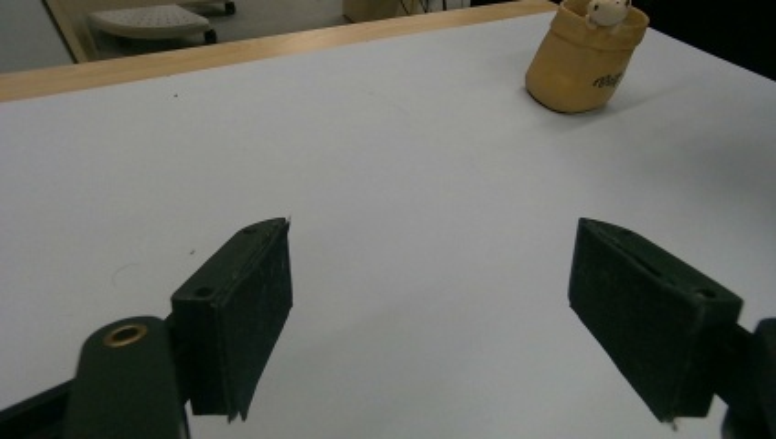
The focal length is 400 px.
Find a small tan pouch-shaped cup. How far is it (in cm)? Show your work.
Position in the image: (575, 74)
Edges: (545, 34), (622, 73)
Apparent size = sqrt((622 - 545)^2 + (73 - 34)^2) = 86 px
Physical size: about 7.4 cm
Distance = focal length * physical size / apparent size = 400 * 7.4 / 86 = 34.4 cm
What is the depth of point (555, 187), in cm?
28.8
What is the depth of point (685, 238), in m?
0.263
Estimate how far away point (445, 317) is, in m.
0.207
